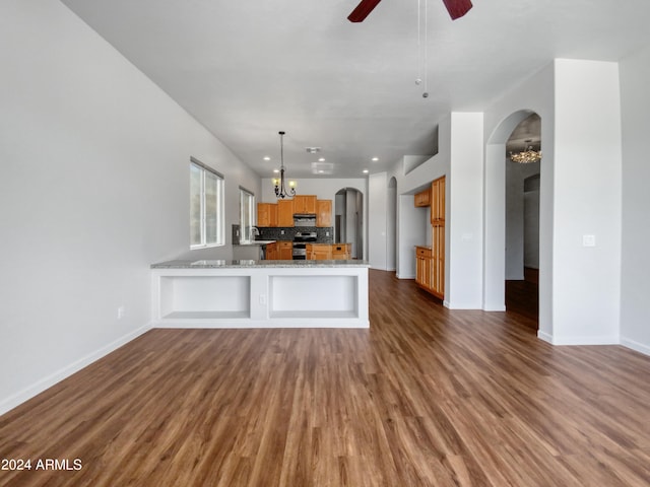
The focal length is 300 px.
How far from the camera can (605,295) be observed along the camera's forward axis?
10.3 feet

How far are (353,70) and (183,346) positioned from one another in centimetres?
340

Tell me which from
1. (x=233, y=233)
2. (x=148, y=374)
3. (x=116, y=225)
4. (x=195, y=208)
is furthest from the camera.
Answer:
(x=233, y=233)

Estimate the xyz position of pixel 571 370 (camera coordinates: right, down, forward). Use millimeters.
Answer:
(2058, 1065, 2506)

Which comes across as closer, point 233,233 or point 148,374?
point 148,374

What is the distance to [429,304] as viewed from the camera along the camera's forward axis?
15.8 feet

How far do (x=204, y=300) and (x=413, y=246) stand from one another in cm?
517

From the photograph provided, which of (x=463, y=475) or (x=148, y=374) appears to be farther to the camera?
(x=148, y=374)

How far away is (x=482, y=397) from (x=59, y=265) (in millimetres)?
3259

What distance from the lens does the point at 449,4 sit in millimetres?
1738

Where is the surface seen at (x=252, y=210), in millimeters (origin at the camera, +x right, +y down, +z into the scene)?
(-2079, -945, 8586)

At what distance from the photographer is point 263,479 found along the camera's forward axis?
1.38m

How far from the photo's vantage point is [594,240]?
123 inches

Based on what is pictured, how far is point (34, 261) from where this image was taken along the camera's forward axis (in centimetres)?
209

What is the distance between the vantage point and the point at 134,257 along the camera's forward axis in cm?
320

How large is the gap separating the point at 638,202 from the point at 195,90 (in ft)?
16.2

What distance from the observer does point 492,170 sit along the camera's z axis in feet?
14.3

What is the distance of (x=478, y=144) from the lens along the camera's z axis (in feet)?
14.6

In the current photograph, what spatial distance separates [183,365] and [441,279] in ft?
13.2

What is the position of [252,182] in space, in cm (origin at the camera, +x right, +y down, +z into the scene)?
(-198, -167, 816)

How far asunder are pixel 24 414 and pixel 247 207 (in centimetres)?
660

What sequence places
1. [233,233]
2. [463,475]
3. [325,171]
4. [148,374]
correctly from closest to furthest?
[463,475]
[148,374]
[233,233]
[325,171]

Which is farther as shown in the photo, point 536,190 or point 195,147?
point 536,190
